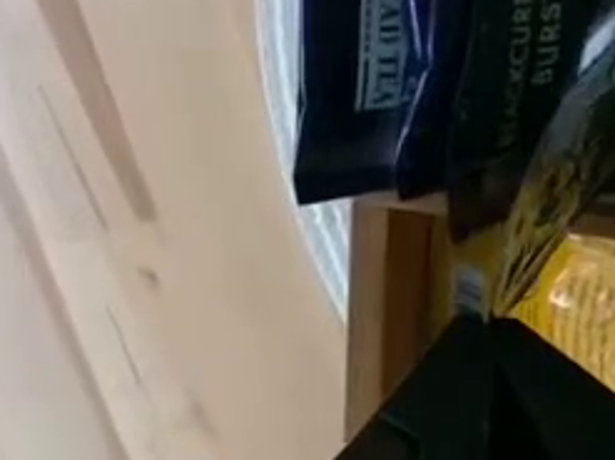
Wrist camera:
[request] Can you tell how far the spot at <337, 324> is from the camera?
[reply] 23.6 centimeters
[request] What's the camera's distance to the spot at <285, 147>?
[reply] 22.8 centimeters
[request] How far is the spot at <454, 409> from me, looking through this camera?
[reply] 7.5 centimeters
